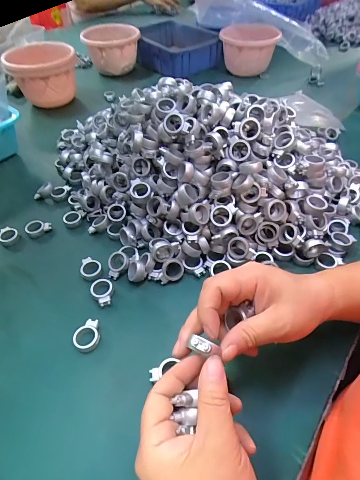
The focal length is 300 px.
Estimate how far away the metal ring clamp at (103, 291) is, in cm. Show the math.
Opposite edges: (102, 278), (102, 307)
Physical span ≈ 3.5 cm
Span in the image = 307 − 278 = 29 px
Depth = focal length × physical span ÷ span in the image = 300 × 3.5 ÷ 29 = 36.2 cm
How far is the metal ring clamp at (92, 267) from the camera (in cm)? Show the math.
Opposite edges: (89, 257), (89, 281)
Physical span ≈ 3.0 cm
Span in the image = 281 − 257 = 24 px
Depth = focal length × physical span ÷ span in the image = 300 × 3.0 ÷ 24 = 37.5 cm
